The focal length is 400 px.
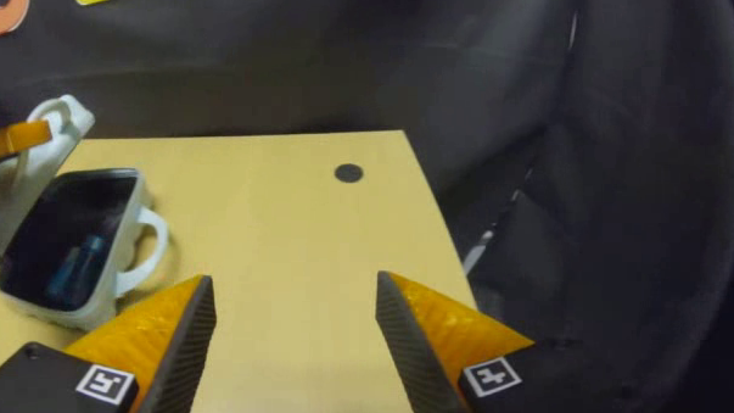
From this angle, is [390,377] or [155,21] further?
[155,21]

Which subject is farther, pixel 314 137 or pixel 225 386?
pixel 314 137

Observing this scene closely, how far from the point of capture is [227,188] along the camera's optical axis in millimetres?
706

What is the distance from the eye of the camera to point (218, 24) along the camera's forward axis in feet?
2.186

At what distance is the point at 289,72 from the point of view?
76.6 centimetres

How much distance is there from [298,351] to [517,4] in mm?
837

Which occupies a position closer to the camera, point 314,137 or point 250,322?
point 250,322

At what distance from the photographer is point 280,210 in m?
0.670

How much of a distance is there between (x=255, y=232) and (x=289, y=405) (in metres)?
0.327

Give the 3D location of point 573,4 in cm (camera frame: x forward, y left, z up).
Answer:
(74.2, -52.1, 49.8)

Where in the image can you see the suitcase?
[66, 249]

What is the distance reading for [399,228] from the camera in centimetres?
65.7

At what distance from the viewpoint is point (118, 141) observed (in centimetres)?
80.7

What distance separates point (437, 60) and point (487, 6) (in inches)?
6.89

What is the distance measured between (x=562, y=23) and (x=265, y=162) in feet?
2.543

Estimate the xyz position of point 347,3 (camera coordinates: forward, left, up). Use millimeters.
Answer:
(675, 21, 436)

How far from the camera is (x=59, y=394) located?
0.201ft

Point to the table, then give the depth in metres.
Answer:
[291, 249], 0.605 metres

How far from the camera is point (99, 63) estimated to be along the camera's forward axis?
67.4 cm
